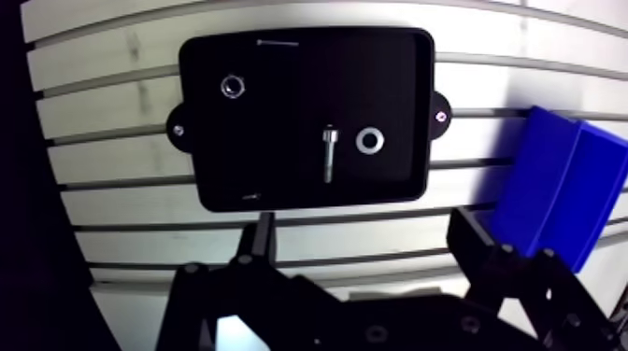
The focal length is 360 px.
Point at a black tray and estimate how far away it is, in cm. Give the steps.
Position in the image: (280, 112)
Opposite edges: (299, 28), (317, 208)
Size in the image = √((317 - 299)² + (208 - 28)²) = 181 px
Real size ≈ 15.1 cm
Depth = focal length · real size / size in the image = 360 · 15.1 / 181 = 30.0 cm
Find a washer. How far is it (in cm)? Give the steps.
Position in the image: (368, 141)
Opposite edges: (356, 140), (383, 140)
Size in the image = 383 - 356 = 27 px
Real size ≈ 2.3 cm
Depth = focal length · real size / size in the image = 360 · 2.3 / 27 = 30.7 cm
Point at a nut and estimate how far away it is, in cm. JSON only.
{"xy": [232, 87], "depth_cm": 27.3}
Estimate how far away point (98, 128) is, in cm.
29.2
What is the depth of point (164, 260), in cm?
35.3
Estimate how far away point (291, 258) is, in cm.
35.4
